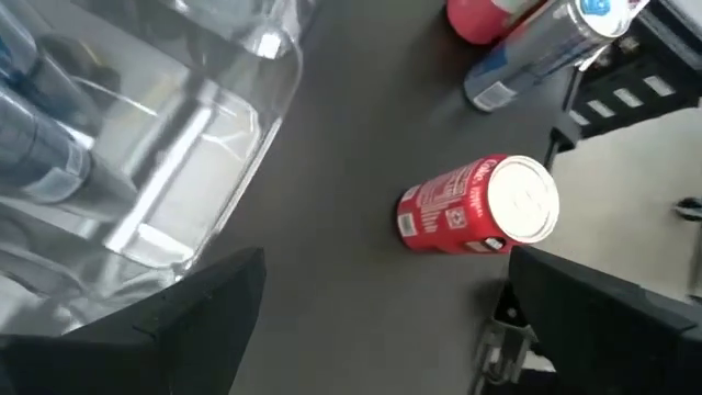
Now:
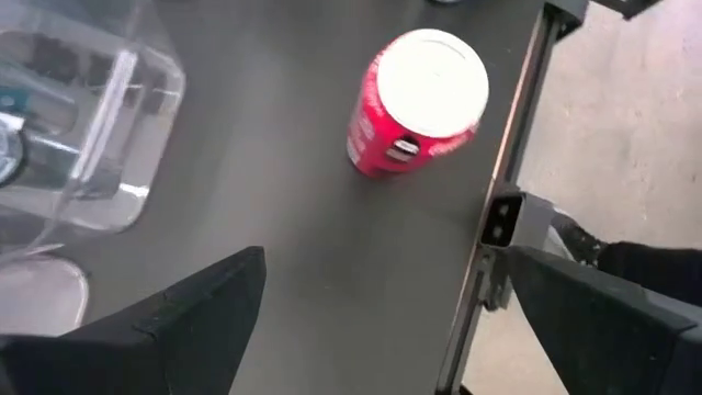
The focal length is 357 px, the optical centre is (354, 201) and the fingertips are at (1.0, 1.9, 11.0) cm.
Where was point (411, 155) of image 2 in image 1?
[492, 249]
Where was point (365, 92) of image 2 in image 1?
[468, 193]
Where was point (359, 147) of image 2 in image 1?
[424, 226]
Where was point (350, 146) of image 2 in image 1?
[408, 220]
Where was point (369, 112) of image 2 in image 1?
[468, 209]
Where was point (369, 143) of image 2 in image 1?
[446, 228]
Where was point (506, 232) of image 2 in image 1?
[519, 312]
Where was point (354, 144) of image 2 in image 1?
[418, 221]
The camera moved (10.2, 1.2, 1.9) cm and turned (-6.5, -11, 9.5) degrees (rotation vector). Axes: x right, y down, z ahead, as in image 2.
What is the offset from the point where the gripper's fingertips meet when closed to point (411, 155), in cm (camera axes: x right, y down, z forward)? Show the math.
In image 1: (492, 249)
Lens distortion: small
Without the rotation = (492, 249) rotated by (6.5, 11, -9.5) degrees = (580, 179)
Parallax in x = 580 - 411 = 169 px
Pixels from centre = 580 - 354 = 226 px
Depth = (focal length * move right - pixels from centre * move ahead) / parallax = (357 * 10.2 - 226 * 1.9) / 169 = (3641.4 - 429.4) / 169 = 3212 / 169 = 19.0 cm
Right of the camera = (x - centre x) * depth / focal length = (411 - 354) * 19.0 / 357 = 3.0 cm
Down from the camera = (y - centre y) * depth / focal length = (155 - 201) * 19.0 / 357 = -2.4 cm
Offset = (right, down, depth) - fingertips = (3.0, -2.4, 19.0) - (1.0, 1.9, 11.0) = (2.0, -4.3, 8.0) cm
If I closed now, would that point be between the fingertips? no
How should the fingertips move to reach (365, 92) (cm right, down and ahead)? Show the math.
In image 1: (468, 193)
Lens distortion: small
Without the rotation = (468, 193) rotated by (6.5, 11, -9.5) degrees = (544, 123)
Parallax in x = 544 - 365 = 179 px
Pixels from centre = 544 - 354 = 190 px
Depth = (focal length * move right - pixels from centre * move ahead) / parallax = (357 * 10.2 - 190 * 1.9) / 179 = (3641.4 - 361) / 179 = 3280.4 / 179 = 18.3 cm
Right of the camera = (x - centre x) * depth / focal length = (365 - 354) * 18.3 / 357 = 0.6 cm
Down from the camera = (y - centre y) * depth / focal length = (92 - 201) * 18.3 / 357 = -5.6 cm
Offset = (right, down, depth) - fingertips = (0.6, -5.6, 18.3) - (1.0, 1.9, 11.0) = (-0.4, -7.5, 7.3) cm
If I closed now, would that point be between the fingertips? no
